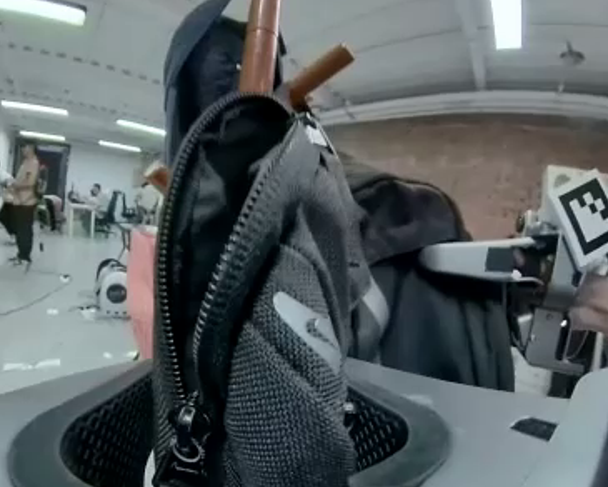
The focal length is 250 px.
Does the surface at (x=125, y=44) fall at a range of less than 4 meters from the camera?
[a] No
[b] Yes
b
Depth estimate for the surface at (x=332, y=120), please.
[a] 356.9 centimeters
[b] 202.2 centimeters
a
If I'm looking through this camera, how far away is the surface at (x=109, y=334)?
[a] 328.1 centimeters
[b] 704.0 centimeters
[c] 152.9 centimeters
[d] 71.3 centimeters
c
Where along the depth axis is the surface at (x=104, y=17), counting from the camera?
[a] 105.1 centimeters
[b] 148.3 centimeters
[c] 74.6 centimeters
b
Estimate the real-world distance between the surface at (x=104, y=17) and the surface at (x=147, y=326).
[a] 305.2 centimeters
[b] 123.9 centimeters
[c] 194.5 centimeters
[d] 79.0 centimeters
a
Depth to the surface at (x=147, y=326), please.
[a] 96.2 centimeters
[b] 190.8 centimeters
a
